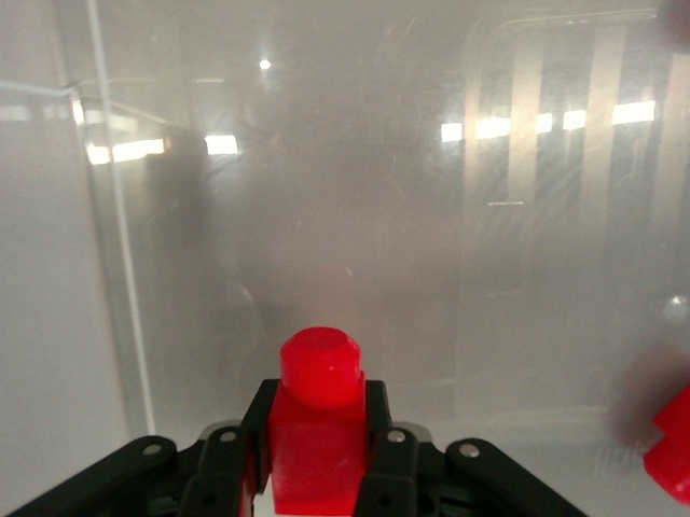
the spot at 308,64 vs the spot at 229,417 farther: The spot at 229,417
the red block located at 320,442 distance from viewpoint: 5.0 in
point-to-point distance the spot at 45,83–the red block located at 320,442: 6.8 in
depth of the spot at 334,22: 6.2 in
